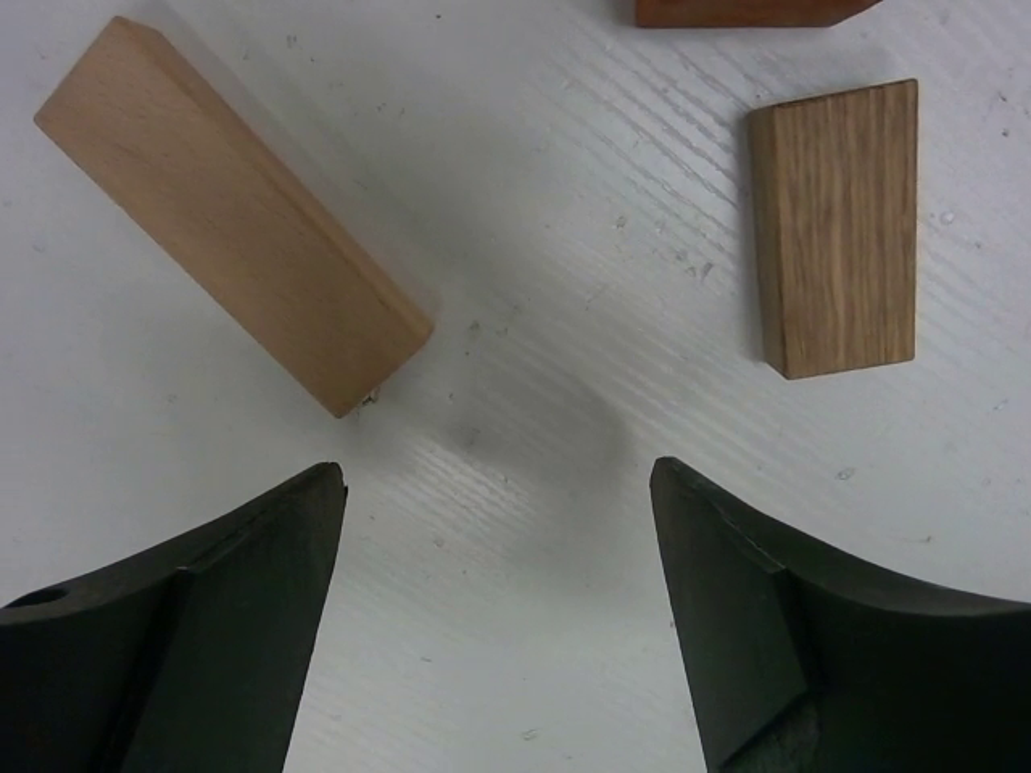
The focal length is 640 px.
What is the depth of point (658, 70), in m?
0.137
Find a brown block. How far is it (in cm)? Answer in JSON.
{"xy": [134, 113], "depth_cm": 12.8}
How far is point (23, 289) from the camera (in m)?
0.155
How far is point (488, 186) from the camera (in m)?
0.145
